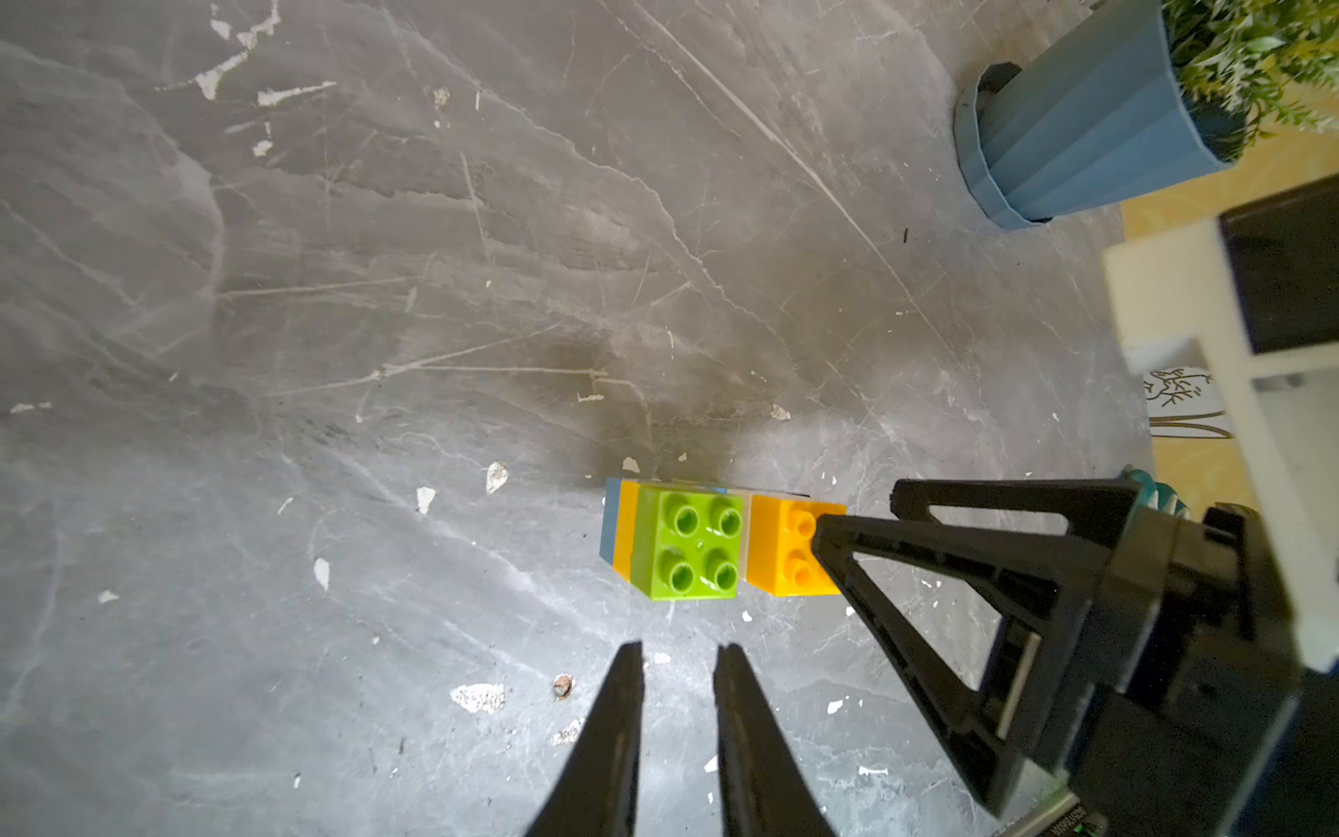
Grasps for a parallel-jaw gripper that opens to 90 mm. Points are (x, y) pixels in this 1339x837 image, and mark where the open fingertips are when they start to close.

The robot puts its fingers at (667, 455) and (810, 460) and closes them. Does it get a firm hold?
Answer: No

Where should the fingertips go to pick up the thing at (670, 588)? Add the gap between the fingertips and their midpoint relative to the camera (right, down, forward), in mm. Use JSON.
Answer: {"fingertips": [[583, 465], [744, 588]], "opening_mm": 88, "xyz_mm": [-2, 48, 192]}

